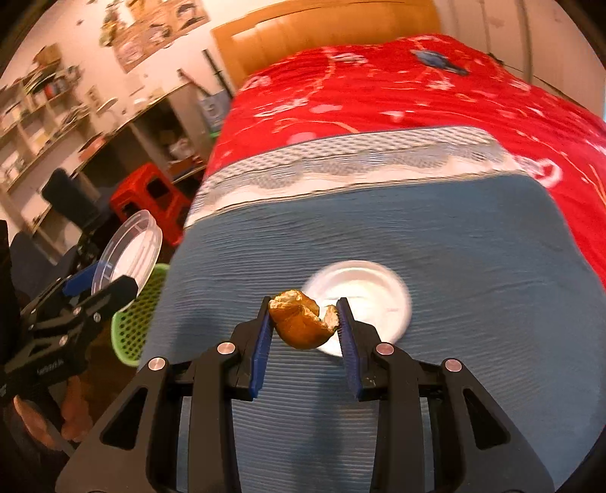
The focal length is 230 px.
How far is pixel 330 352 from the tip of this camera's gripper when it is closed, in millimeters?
67

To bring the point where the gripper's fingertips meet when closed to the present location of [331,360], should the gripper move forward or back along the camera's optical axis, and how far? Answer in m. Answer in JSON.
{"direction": "forward", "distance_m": 0.053}

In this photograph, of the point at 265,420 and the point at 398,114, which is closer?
the point at 265,420

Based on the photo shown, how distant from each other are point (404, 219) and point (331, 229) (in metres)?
0.09

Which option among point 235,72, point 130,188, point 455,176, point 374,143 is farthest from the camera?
point 235,72

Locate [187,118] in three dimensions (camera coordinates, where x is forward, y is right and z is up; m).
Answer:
(1.270, -0.794, 0.859)

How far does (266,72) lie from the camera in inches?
44.85

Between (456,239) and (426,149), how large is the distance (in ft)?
0.67

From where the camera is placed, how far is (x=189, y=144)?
141.2cm

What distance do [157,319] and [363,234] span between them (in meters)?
0.31

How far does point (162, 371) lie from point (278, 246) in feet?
0.76

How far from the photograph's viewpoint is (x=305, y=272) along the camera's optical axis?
25.1 cm

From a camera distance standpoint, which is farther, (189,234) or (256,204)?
(189,234)

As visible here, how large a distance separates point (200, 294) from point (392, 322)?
0.22 m

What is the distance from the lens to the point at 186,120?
1.26 m

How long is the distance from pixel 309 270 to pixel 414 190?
0.18 m

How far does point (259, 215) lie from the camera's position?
33.6 centimetres

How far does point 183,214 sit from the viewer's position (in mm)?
1398

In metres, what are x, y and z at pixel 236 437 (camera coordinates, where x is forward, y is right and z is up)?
(0.147, -0.060, -0.169)

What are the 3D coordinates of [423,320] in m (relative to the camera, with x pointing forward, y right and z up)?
(0.180, 0.105, -0.066)

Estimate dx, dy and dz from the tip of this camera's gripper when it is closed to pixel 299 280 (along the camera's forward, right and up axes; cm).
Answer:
(11.7, -0.7, -0.1)

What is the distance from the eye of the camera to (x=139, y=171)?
1.10m

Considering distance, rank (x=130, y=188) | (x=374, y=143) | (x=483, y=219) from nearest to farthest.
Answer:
(x=483, y=219) → (x=374, y=143) → (x=130, y=188)

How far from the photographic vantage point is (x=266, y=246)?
0.956 feet

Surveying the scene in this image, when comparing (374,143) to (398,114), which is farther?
(398,114)

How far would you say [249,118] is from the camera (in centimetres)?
69.9

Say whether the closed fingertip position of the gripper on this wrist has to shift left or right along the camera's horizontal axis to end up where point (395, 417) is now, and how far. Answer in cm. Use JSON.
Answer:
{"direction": "right", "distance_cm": 2.2}
